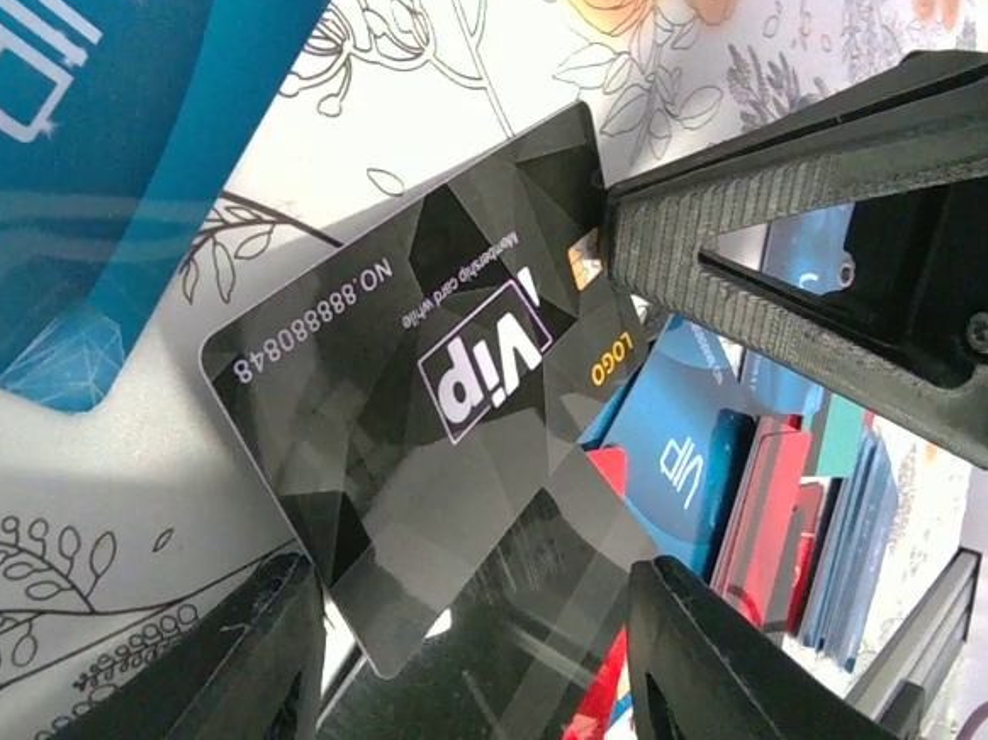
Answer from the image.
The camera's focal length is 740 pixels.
### How far does the hand need to go straight ahead to be even with the thin leaf at pixel (628,107), in centimetres? No need to be exact. Return JSON.
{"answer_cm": 8}

### Forward distance along the gripper's axis, fingertips to the black card at pixel (418,374), in centimetres? No need to be exact. Return JSON.
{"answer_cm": 2}

### Which side would I find the thin leaf at pixel (628,107) on relative to my fingers, left or right? Return JSON.
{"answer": "right"}

### What's the lateral misalignment of the black card at pixel (418,374) relative to the jaws, in centimetres? No need to be exact. Return JSON. Use signs: + is right.
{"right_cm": -1}

### From the end effector's own viewpoint, up or down to point at the black card at pixel (418,374)? Return JSON.
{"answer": "up"}

